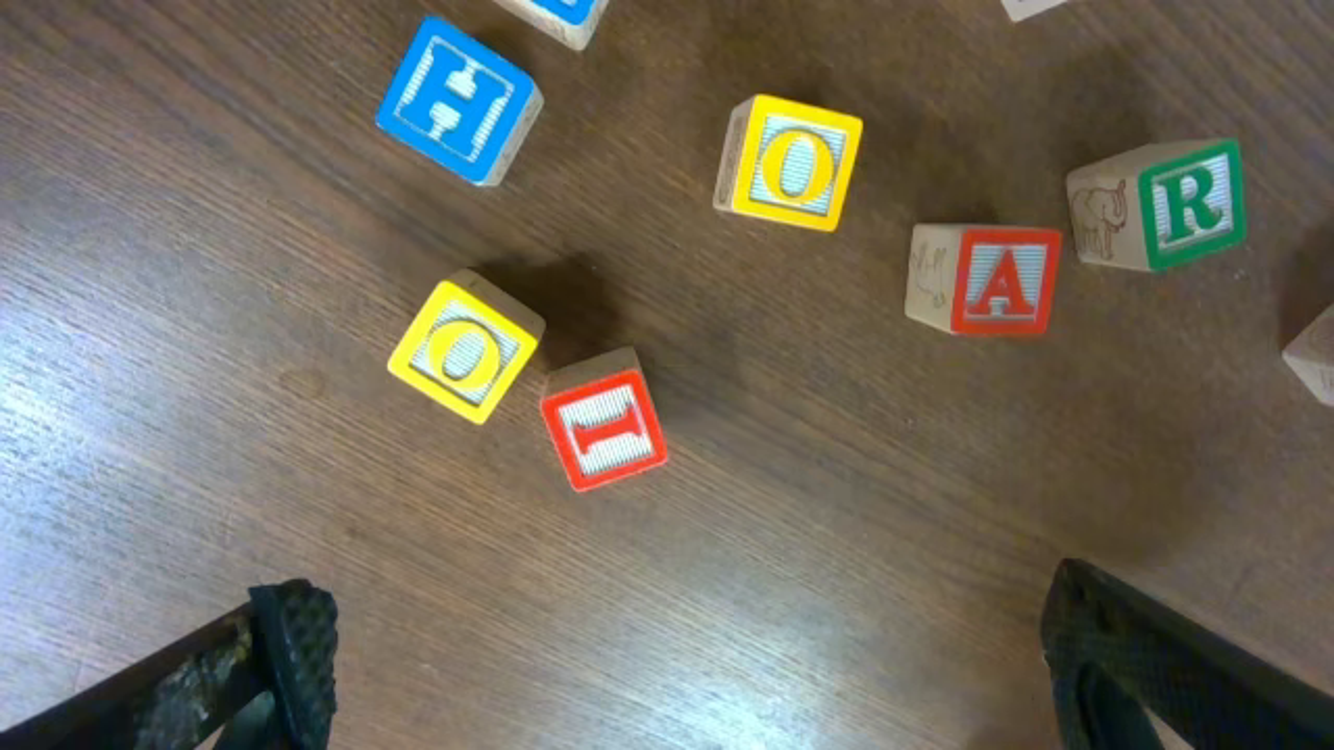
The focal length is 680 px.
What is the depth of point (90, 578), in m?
0.221
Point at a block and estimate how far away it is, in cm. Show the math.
Position in the image: (788, 148)
Edges: (775, 220), (800, 104)
Size in pixels = √((800 - 775)² + (220 - 104)²) = 119 px
Real size ≈ 3.0 cm
Depth = focal length × real size / size in pixels = 680 × 3.0 / 119 = 17.1 cm
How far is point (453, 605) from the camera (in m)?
0.235
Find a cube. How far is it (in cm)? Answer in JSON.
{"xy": [1159, 196], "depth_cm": 18.8}
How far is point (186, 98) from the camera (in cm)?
18.7
